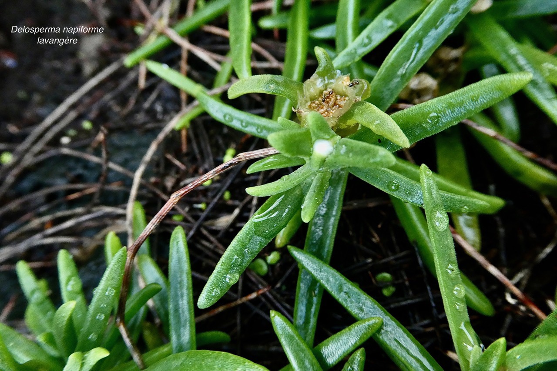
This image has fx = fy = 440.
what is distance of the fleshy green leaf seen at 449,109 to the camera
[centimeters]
8.1

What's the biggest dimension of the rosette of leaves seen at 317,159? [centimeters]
2.9

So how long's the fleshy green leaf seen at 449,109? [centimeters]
3.4

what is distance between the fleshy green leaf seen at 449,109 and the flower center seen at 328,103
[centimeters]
2.2

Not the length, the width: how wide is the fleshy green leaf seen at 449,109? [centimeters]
0.6

